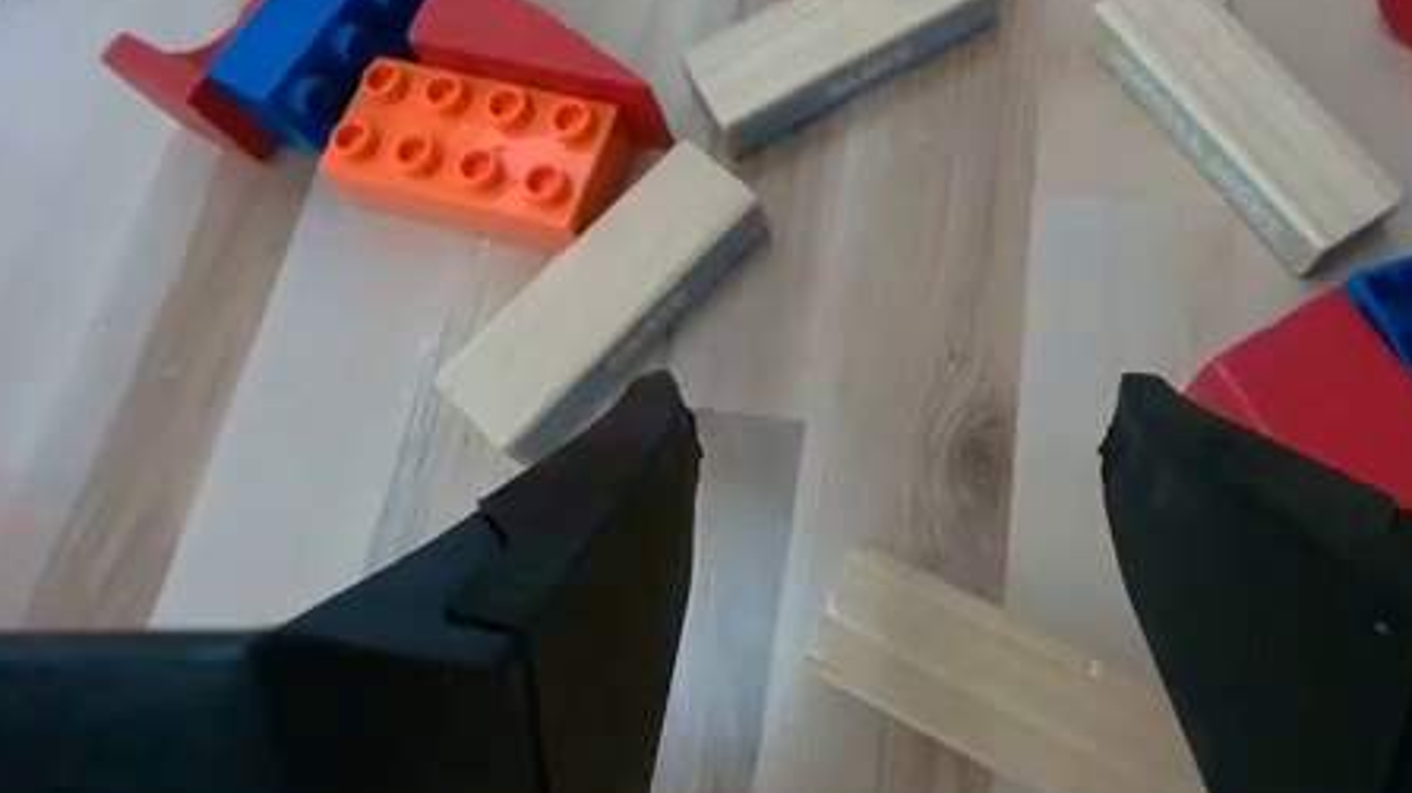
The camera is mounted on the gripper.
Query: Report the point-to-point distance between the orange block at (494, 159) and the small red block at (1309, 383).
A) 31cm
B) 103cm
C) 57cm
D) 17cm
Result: D
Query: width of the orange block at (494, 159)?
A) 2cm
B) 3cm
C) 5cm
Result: B
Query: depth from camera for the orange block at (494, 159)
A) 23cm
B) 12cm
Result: A
